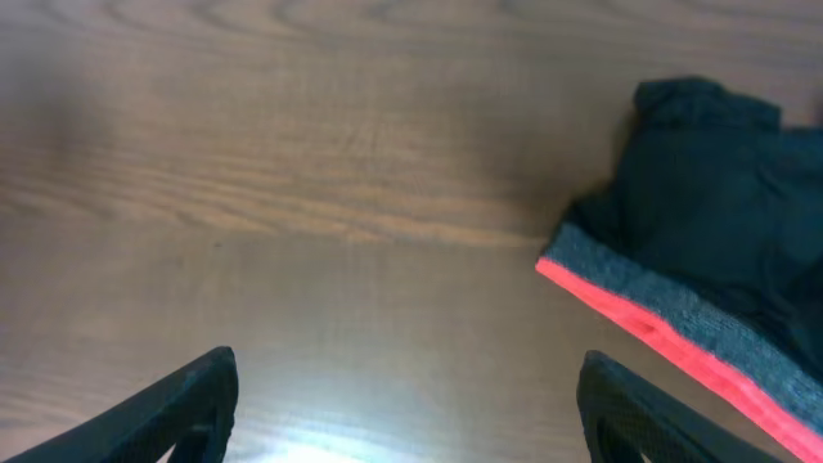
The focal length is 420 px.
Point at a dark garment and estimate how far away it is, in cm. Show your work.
Pixel: (707, 211)
Edges: (695, 289), (796, 130)
Size in the image = sqrt((796 - 695)**2 + (289 - 130)**2) = 188 px
Actual size ~ 14.4 cm
Distance from the camera = focal length * actual size / size in the image = 420 * 14.4 / 188 = 32.2 cm
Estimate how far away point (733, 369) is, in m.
0.308
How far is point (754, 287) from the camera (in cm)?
32.2
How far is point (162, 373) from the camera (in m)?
0.355
